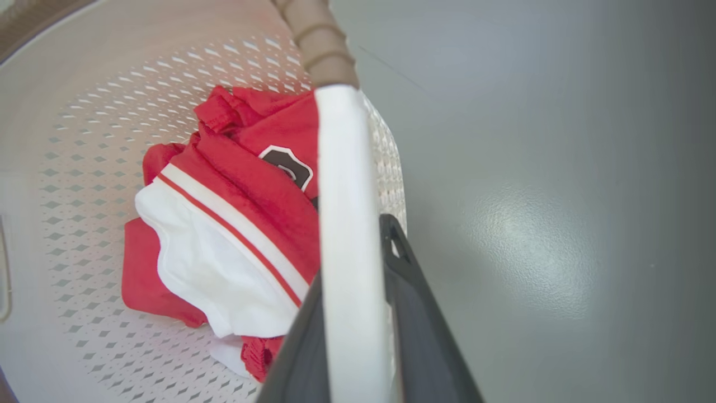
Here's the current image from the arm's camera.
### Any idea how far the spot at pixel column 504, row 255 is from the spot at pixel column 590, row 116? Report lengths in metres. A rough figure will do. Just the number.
0.13

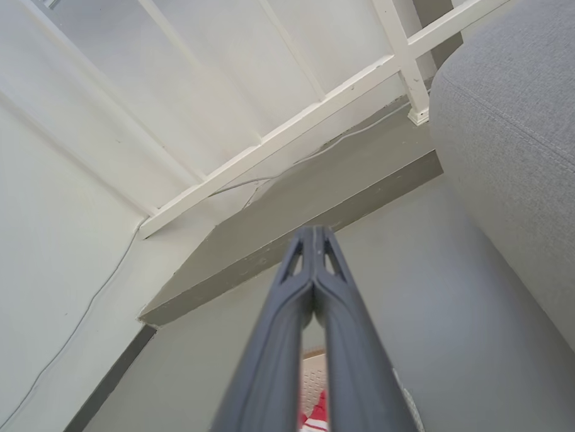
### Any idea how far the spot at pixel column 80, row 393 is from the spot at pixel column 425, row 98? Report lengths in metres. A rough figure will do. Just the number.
1.21

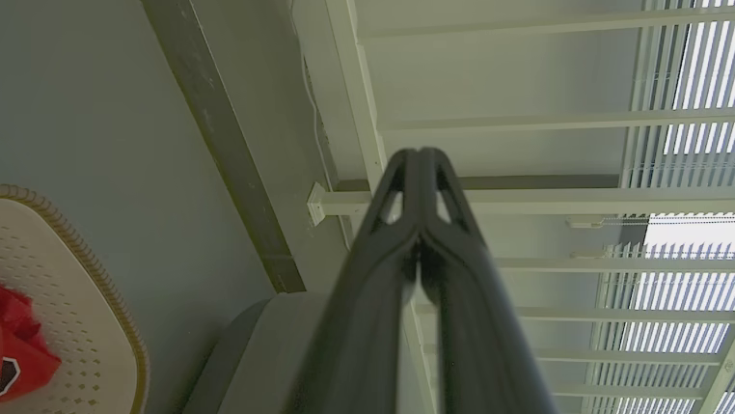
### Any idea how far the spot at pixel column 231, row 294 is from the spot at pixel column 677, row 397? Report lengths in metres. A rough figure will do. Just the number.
1.24

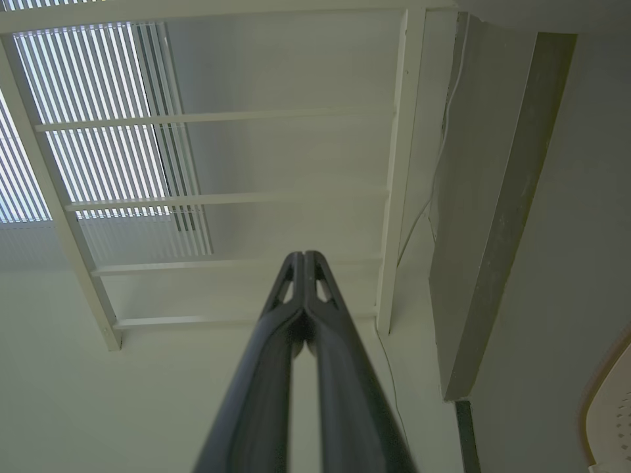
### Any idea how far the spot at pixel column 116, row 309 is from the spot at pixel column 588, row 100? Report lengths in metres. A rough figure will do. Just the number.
1.28

